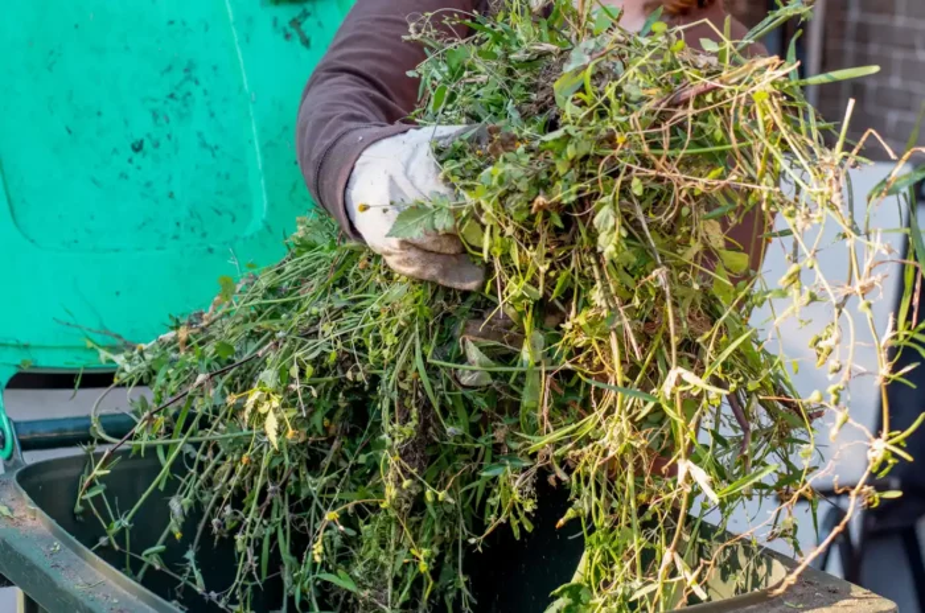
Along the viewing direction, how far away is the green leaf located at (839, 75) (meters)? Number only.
1.15

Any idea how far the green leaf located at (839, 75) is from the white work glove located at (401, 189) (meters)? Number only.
0.37

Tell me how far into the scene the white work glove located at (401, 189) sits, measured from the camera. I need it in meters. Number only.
1.33

